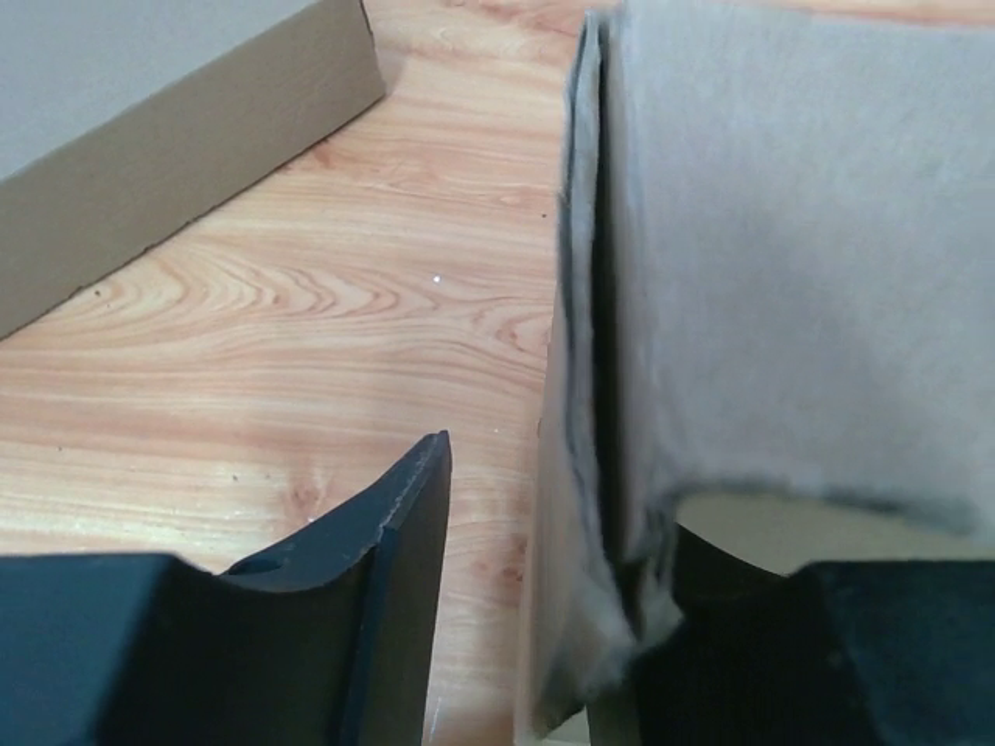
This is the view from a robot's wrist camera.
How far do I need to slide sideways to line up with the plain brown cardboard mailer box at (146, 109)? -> 5.9 in to the left
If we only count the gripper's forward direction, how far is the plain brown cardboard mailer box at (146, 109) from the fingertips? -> roughly 6.1 in
